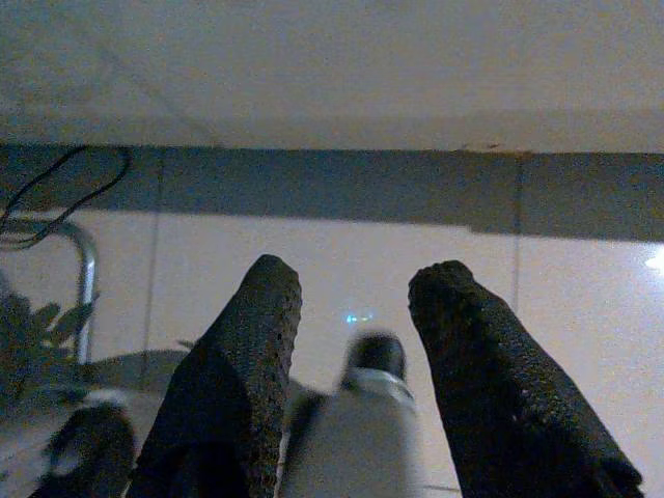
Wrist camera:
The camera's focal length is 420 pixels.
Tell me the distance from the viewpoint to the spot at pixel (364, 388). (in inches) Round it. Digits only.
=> 10
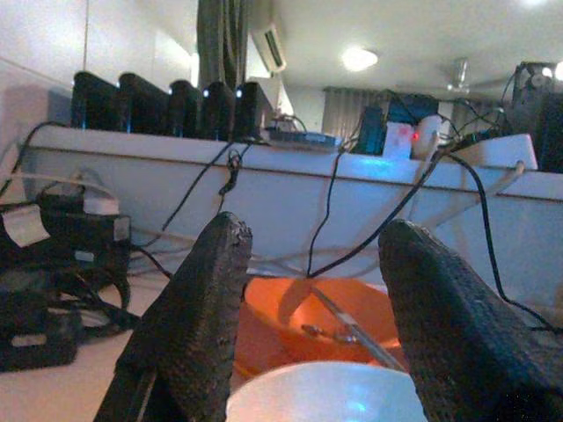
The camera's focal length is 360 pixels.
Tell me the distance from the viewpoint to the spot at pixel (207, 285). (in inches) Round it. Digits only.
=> 3
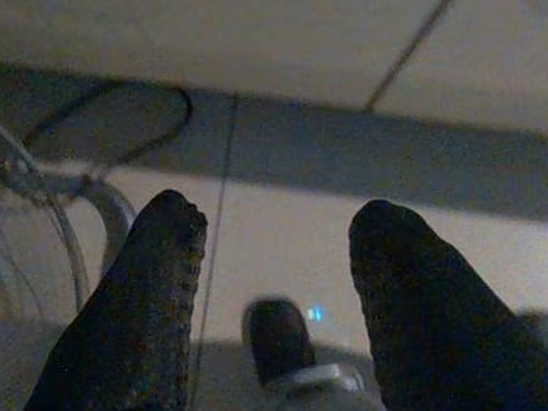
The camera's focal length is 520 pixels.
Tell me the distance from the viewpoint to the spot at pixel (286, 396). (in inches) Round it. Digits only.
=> 11
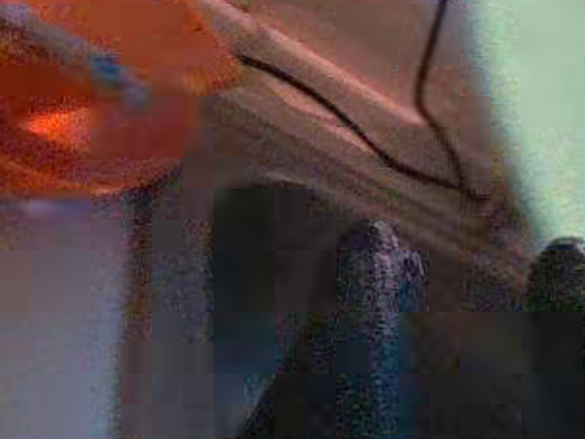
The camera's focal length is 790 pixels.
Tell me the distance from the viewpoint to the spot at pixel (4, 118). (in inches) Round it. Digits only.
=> 12
